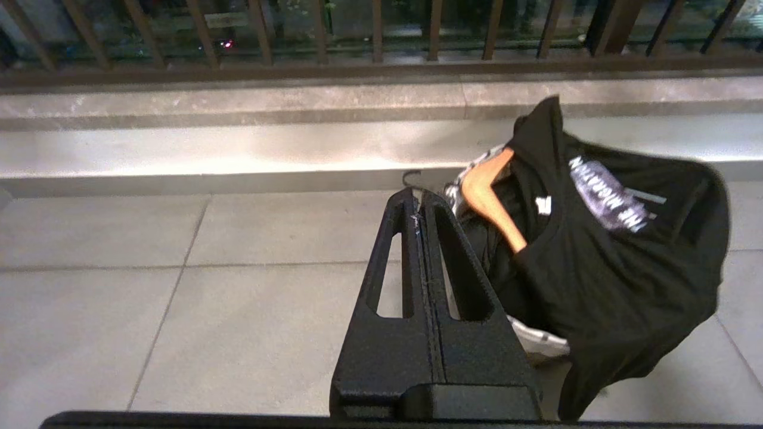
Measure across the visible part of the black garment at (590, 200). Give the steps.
Real size ~ 43.7 cm
Endpoints: (540, 103), (668, 351)
Size in the image = sqrt((668 - 540)**2 + (351 - 103)**2) = 279 px
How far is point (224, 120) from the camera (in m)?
0.888
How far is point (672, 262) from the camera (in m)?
0.508
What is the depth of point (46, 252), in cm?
96.9
